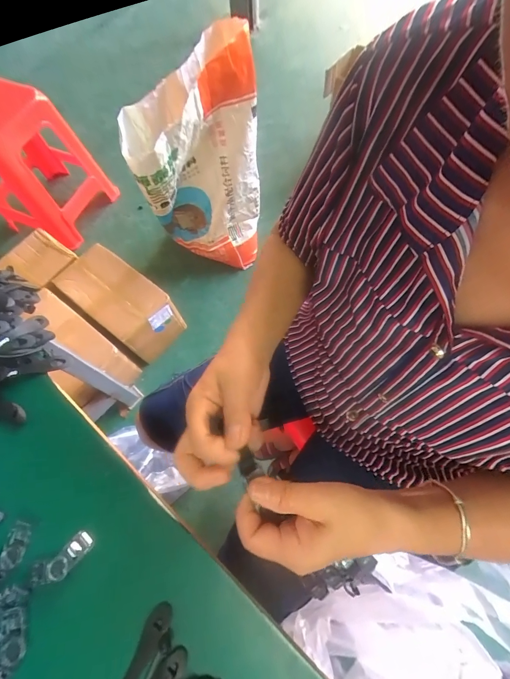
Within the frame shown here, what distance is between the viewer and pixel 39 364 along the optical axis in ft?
1.248

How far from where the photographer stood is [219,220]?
1.188m

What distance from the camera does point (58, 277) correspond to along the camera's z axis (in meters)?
1.155

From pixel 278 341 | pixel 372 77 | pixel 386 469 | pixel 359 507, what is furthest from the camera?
pixel 386 469

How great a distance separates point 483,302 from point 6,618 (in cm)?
44.6

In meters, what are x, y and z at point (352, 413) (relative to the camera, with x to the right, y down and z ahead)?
(0.111, 0.084, 0.370)

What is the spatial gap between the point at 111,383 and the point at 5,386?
60.4 centimetres

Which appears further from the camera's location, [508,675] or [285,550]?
[508,675]

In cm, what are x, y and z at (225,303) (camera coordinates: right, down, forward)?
(-11.9, -14.8, 131.8)

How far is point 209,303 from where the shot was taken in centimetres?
132.3

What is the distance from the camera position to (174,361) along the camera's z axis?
122.7cm

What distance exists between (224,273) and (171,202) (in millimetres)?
368

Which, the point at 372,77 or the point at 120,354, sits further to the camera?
the point at 120,354

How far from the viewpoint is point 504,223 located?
175 mm

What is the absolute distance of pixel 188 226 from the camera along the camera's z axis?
127.0 centimetres

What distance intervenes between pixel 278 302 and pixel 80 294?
99.1 centimetres

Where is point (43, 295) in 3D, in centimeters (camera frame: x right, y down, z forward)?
(-72.7, -15.3, 111.9)

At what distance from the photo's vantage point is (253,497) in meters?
0.237

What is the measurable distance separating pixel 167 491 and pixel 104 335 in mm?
544

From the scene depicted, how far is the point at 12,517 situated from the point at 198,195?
1.073 m

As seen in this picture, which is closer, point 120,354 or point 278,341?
point 278,341

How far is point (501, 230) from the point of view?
177 millimetres

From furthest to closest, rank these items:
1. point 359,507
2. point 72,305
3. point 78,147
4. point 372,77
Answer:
point 78,147, point 72,305, point 359,507, point 372,77
